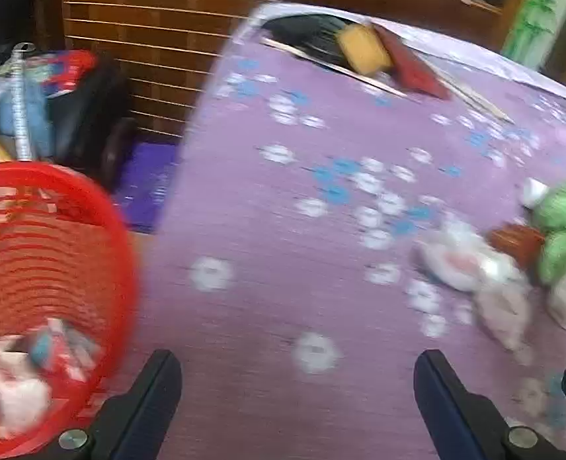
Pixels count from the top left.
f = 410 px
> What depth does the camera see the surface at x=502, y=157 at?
Close to 42.6 cm.
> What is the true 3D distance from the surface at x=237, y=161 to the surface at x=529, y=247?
Roughly 25.4 cm.
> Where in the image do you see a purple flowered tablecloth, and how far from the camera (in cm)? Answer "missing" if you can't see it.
x=302, y=218, 30.5 cm
